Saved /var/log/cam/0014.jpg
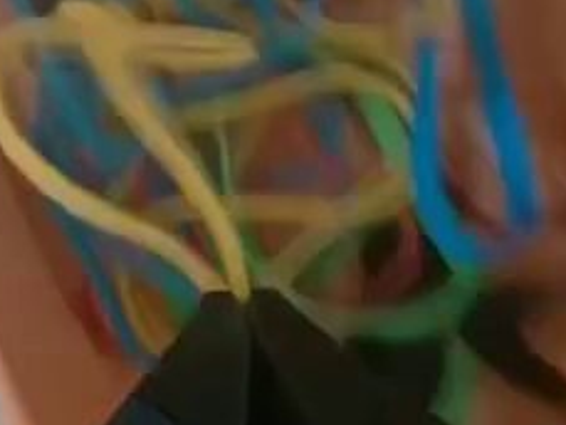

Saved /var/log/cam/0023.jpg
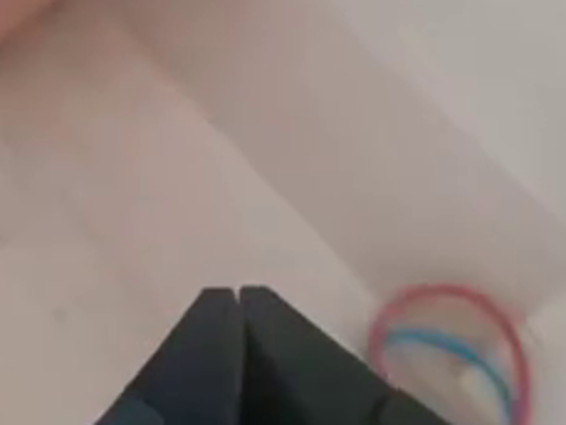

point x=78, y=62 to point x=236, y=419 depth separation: 169 millimeters
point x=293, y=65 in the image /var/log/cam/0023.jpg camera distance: 232 millimeters
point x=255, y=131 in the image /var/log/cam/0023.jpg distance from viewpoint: 231 millimeters
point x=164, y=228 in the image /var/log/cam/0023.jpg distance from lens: 230 millimeters
